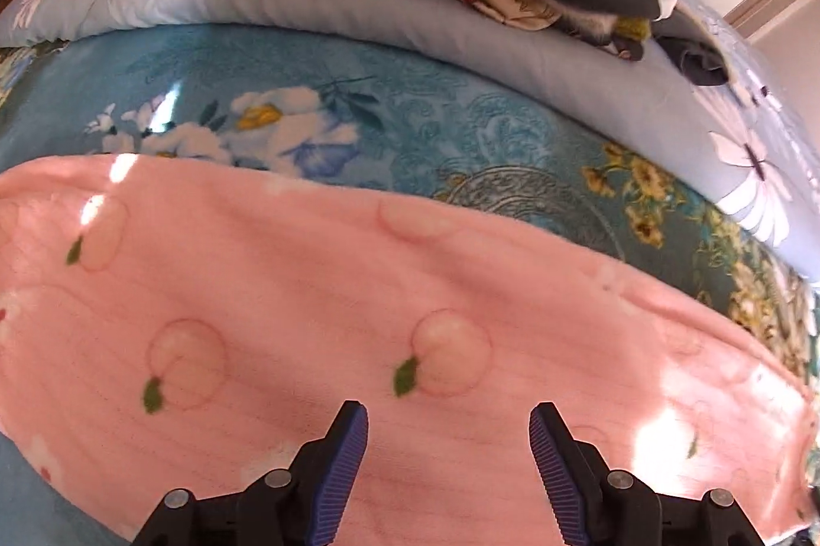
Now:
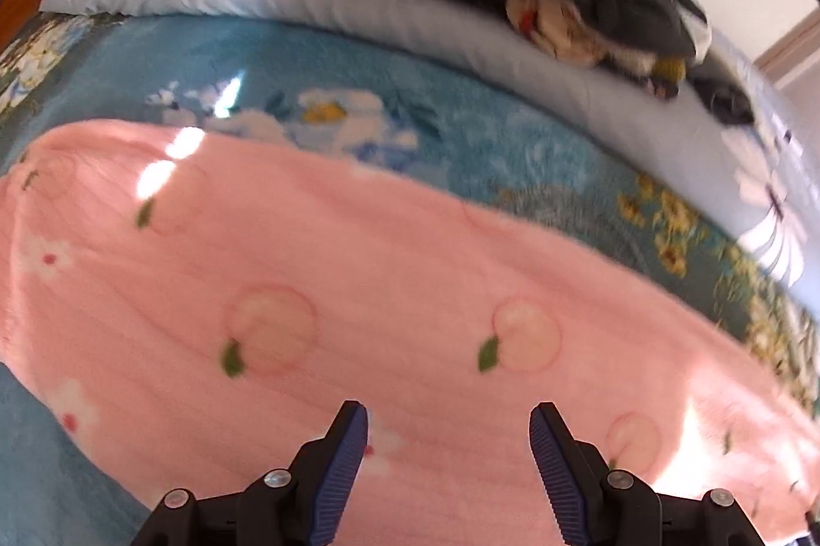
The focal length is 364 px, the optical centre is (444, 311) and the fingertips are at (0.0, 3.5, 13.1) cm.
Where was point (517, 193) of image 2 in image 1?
[469, 178]
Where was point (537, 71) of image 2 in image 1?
[485, 43]
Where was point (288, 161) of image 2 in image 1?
[206, 180]
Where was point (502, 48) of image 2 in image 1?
[445, 23]
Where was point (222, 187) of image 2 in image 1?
[141, 217]
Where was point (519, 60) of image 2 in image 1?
[464, 33]
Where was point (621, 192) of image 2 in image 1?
[587, 164]
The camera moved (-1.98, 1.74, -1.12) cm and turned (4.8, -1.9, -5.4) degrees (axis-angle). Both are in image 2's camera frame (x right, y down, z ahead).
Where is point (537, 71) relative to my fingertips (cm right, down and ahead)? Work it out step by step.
Same point in image 1: (485, 43)
Lens distortion: too large to triangulate
Estimated depth ≈ 23.8 cm
Right of the camera ≈ 7.5 cm
Down from the camera ≈ -19.3 cm
From the fingertips = (right, down, depth) - fingertips = (7.5, -19.3, 23.8) - (0.0, 3.5, 13.1) = (7.5, -22.8, 10.7) cm
Between the fingers? no
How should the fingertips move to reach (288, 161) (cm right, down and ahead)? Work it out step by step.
Same point in image 1: (206, 180)
Lens distortion: too large to triangulate
Estimated depth ≈ 17.5 cm
Right of the camera ≈ -8.6 cm
Down from the camera ≈ -8.3 cm
From the fingertips = (right, down, depth) - fingertips = (-8.6, -8.3, 17.5) - (0.0, 3.5, 13.1) = (-8.6, -11.8, 4.4) cm
Between the fingers? no
